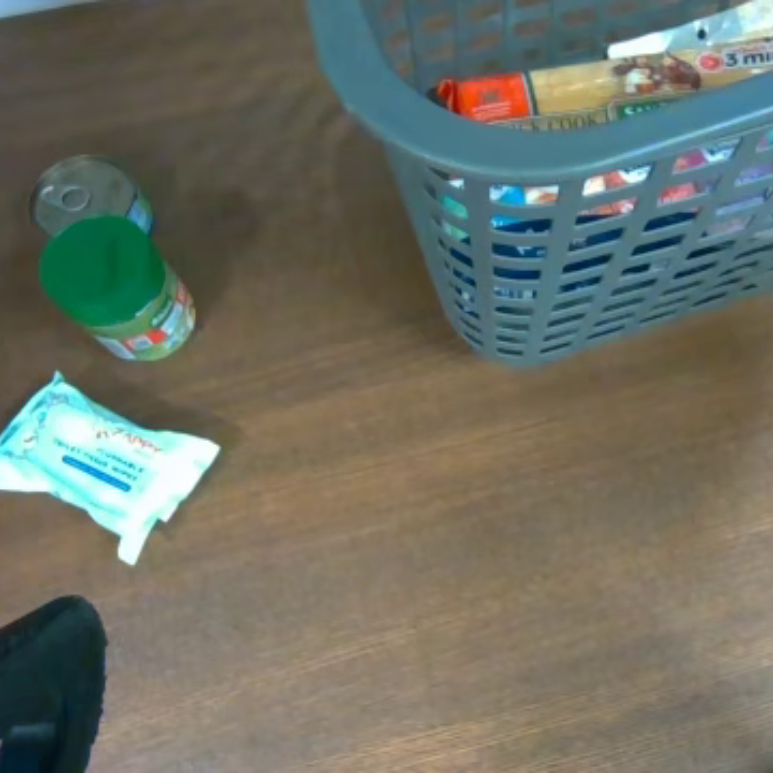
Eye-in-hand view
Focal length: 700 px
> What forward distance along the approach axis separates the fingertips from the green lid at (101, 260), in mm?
~336 mm.
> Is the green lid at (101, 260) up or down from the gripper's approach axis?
Down.
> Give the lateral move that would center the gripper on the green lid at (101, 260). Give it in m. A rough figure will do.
Left: 0.23 m.
